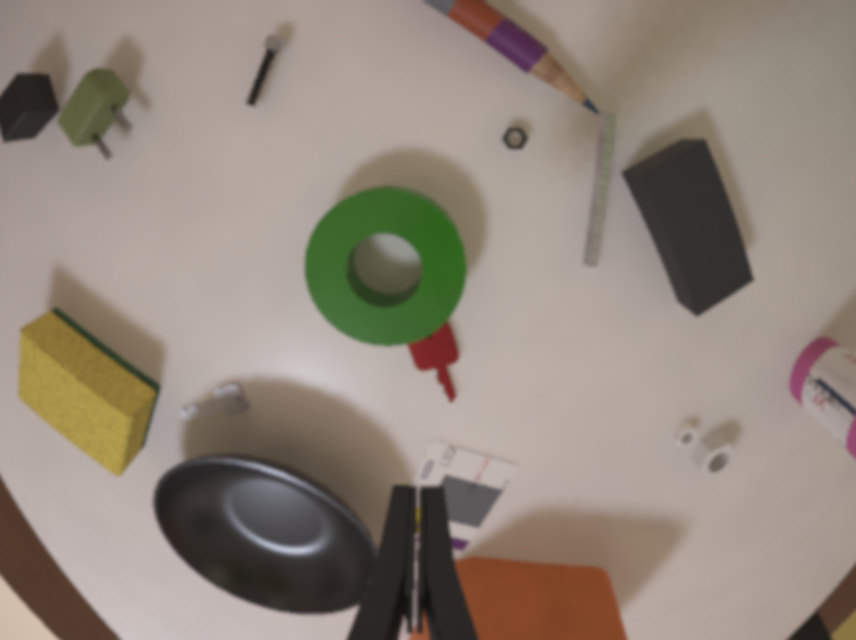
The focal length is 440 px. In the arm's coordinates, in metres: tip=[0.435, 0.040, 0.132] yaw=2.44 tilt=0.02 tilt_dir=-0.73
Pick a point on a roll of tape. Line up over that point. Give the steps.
Roll of tape: at (368, 304)
Going straight down, the gripper lands at: (430, 341)
Gap right in the picture: about -0.027 m
Gap up in the picture: about 0.024 m
Picture right, in the arm's axes = (cos(yaw), sin(yaw)) = (cos(2.44), sin(2.44)) = (-0.764, 0.645)
Picture up, in the arm's axes = (-sin(yaw), cos(yaw)) = (-0.645, -0.764)
Move = gap right * picture right + gap up * picture up = -0.027 * (-0.764, 0.645) + 0.024 * (-0.645, -0.764) = (0.005, -0.036) m
New position = tip + move = (0.435, 0.040) + (0.005, -0.036) = (0.440, 0.004) m
Length of the move = sqrt(0.005^2 + (-0.036)^2) = 0.036 m
Already lined up (within 0.02 m)? 0.036 >= 0.02, so no
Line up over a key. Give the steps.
Key: at (437, 355)
Going straight down, the gripper lands at: (430, 341)
Gap right in the picture: about 0.004 m
Gap up in the picture: about -0.007 m
Picture right, in the arm's axes = (cos(yaw), sin(yaw)) = (cos(2.44), sin(2.44)) = (-0.764, 0.645)
Picture up, in the arm's axes = (-sin(yaw), cos(yaw)) = (-0.645, -0.764)
Move = gap right * picture right + gap up * picture up = 0.004 * (-0.764, 0.645) + (-0.007) * (-0.645, -0.764) = (0.001, 0.008) m
New position = tip + move = (0.435, 0.040) + (0.001, 0.008) = (0.436, 0.048) m
Length of the move = sqrt(0.001^2 + 0.008^2) = 0.008 m
Already lined up (within 0.02 m)? 0.008 < 0.02, so yes
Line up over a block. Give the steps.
Block: at (691, 224)
Going straight down, the gripper lands at: (430, 341)
Gap right in the picture: about 0.112 m
Gap up in the picture: about 0.071 m
Picture right, in the arm's axes = (cos(yaw), sin(yaw)) = (cos(2.44), sin(2.44)) = (-0.764, 0.645)
Picture up, in the arm's axes = (-sin(yaw), cos(yaw)) = (-0.645, -0.764)
Move = gap right * picture right + gap up * picture up = 0.112 * (-0.764, 0.645) + 0.071 * (-0.645, -0.764) = (-0.131, 0.018) m
New position = tip + move = (0.435, 0.040) + (-0.131, 0.018) = (0.304, 0.058) m
Length of the move = sqrt((-0.131)^2 + 0.018^2) = 0.132 m
Already lined up (within 0.02 m)? 0.132 >= 0.02, so no
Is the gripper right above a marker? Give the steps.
Marker: at (511, 42)
Going straight down, the gripper lands at: (430, 341)
Gap right in the picture: about 0.028 m
Gap up in the picture: about 0.136 m
Picture right, in the arm's axes = (cos(yaw), sin(yaw)) = (cos(2.44), sin(2.44)) = (-0.764, 0.645)
Picture up, in the arm's axes = (-sin(yaw), cos(yaw)) = (-0.645, -0.764)
Move = gap right * picture right + gap up * picture up = 0.028 * (-0.764, 0.645) + 0.136 * (-0.645, -0.764) = (-0.109, -0.086) m
New position = tip + move = (0.435, 0.040) + (-0.109, -0.086) = (0.326, -0.046) m
Length of the move = sqrt((-0.109)^2 + (-0.086)^2) = 0.139 m
Lined up (within 0.02 m)? 0.139 >= 0.02, so no
